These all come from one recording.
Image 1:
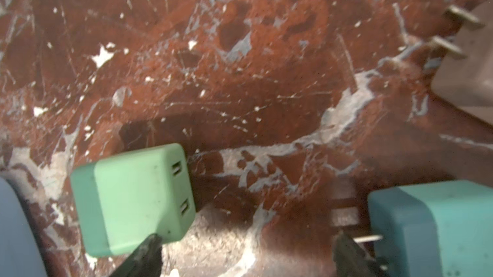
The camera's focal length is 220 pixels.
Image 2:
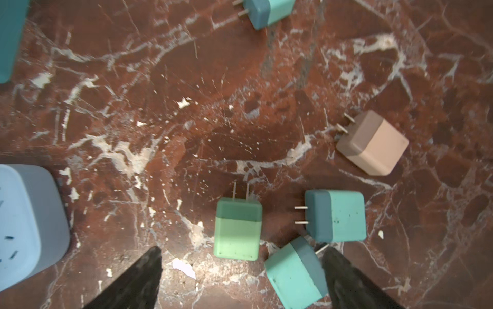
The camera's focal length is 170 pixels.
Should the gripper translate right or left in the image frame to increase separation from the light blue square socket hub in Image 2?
left
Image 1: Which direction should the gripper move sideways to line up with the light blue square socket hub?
right
